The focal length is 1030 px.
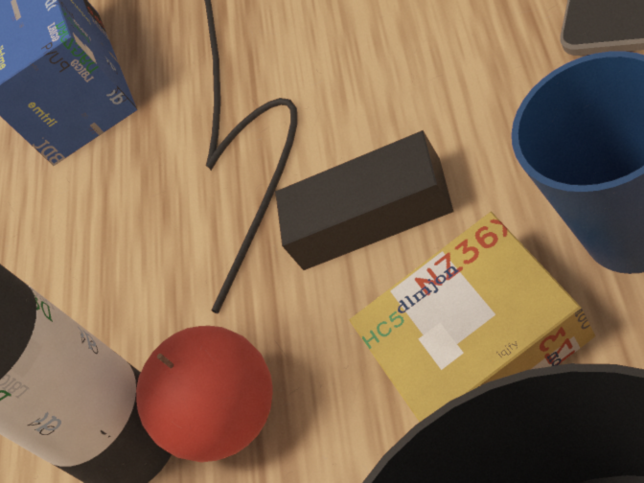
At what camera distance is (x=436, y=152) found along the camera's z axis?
0.54 m

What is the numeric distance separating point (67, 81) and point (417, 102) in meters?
0.23

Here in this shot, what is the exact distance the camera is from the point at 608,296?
1.512 feet

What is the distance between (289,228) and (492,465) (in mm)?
187

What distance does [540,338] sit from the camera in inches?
17.06

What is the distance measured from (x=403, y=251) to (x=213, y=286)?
113 mm

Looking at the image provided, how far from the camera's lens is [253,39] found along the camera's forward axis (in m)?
0.67

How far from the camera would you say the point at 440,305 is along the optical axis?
0.46 meters

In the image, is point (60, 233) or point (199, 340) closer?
point (199, 340)

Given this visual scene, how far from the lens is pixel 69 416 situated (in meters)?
0.47

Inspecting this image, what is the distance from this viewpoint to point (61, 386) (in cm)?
45.6

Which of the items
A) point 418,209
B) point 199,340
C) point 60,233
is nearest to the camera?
point 199,340

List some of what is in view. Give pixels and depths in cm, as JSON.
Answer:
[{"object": "box", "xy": [47, 71], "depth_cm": 64.4}]

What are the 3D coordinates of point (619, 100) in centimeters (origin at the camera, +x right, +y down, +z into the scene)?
(12.9, -6.1, 44.5)

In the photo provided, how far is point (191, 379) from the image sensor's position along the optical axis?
465mm

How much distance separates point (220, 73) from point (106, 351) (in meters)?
0.24

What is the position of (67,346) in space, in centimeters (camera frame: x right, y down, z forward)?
(-11.2, 4.6, 45.9)
